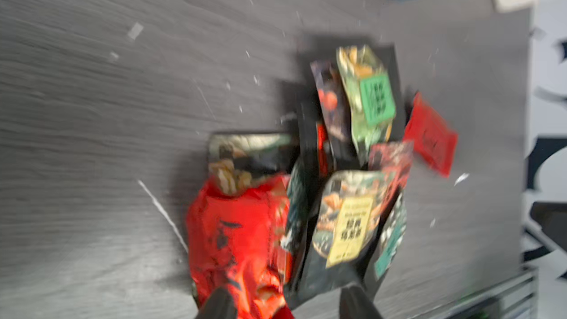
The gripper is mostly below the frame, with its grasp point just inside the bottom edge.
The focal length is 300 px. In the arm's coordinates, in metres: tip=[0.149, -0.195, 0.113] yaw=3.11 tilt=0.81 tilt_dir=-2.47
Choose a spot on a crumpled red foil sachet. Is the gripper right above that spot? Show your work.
Crumpled red foil sachet: pixel (240, 240)
Going straight down, the gripper lands at: (183, 243)
Gap right in the image ≈ 0.020 m
Gap up in the image ≈ 0.004 m
Image right, in the arm's axes = (cos(yaw), sin(yaw)) = (cos(3.11), sin(3.11)) = (-1.000, 0.032)
Image up, in the arm's axes = (-sin(yaw), cos(yaw)) = (-0.032, -1.000)
Move = gap right * image right + gap up * image up = 0.020 * (-1.000, 0.032) + 0.004 * (-0.032, -1.000) = (-0.020, -0.003) m
Goal = tip + move = (0.149, -0.195) + (-0.020, -0.003) = (0.129, -0.198) m
Distance to move = sqrt((-0.020)^2 + (-0.003)^2) = 0.02022 m
Lined up (within 0.02 m)? 0.02022 >= 0.02, so no
